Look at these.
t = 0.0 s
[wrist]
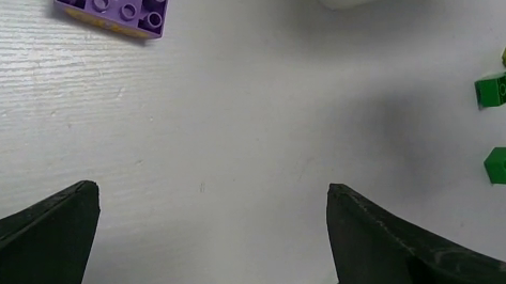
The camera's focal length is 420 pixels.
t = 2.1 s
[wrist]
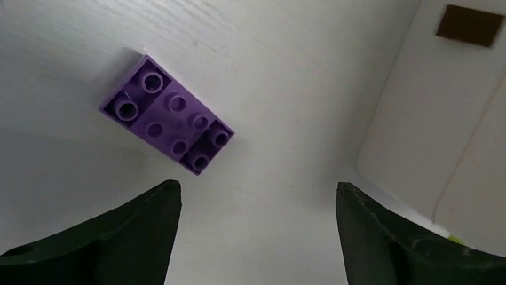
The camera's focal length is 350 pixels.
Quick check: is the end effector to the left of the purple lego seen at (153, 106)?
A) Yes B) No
B)

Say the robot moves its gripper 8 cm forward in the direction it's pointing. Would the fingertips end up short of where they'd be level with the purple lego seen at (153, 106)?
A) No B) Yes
A)

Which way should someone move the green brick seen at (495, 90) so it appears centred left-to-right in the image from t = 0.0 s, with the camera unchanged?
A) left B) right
A)

